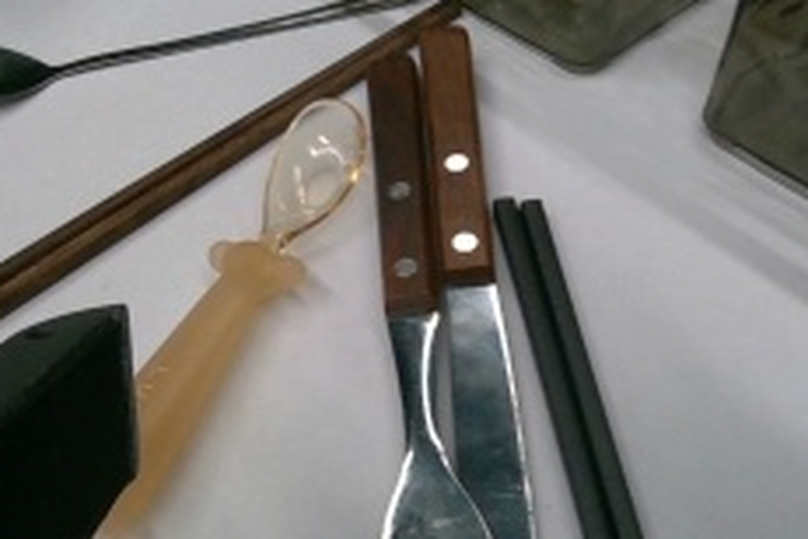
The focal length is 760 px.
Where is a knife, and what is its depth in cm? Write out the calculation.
Pixel: (484, 390)
Edges: (450, 367), (509, 359)
Size in the image = √((509 − 450)² + (367 − 359)²) = 60 px
Physical size ≈ 1.4 cm
Distance = focal length × physical size / size in the image = 760 × 1.4 / 60 = 17.7 cm
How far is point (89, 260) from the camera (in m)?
0.21
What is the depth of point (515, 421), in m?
0.17
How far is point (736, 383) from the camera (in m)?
0.17
